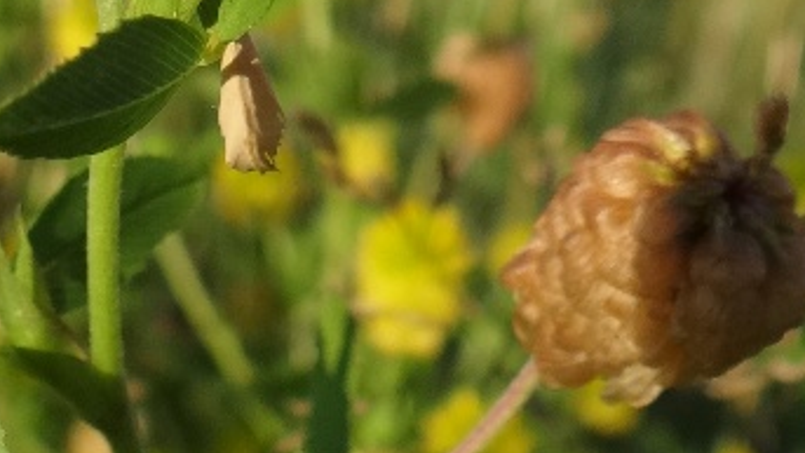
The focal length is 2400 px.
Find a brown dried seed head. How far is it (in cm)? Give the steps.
Location: (663, 259)
Endpoints: (524, 348), (789, 181)
Size in the image = sqrt((789 - 524)^2 + (348 - 181)^2) = 313 px
True size: about 1.2 cm
Depth = focal length * true size / size in the image = 2400 * 1.2 / 313 = 9.2 cm
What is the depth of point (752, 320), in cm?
8.8
